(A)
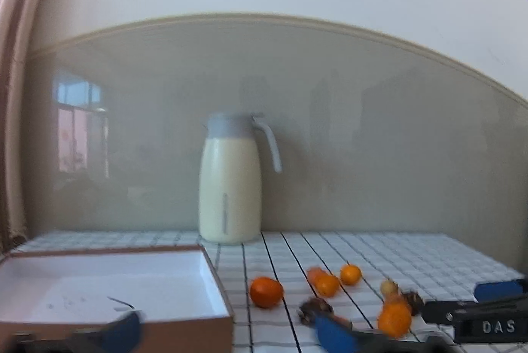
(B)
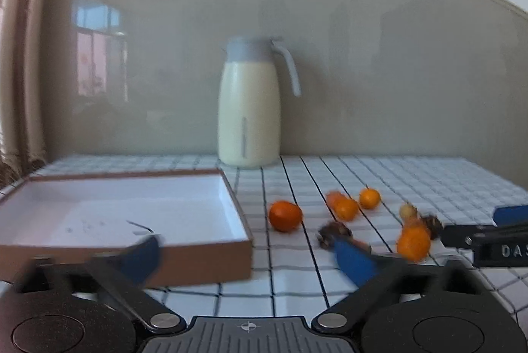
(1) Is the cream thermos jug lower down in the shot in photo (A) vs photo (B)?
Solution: yes
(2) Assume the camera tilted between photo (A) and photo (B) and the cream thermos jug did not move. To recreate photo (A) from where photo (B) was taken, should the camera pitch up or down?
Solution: up
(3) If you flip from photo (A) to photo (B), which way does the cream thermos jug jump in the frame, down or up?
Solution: up
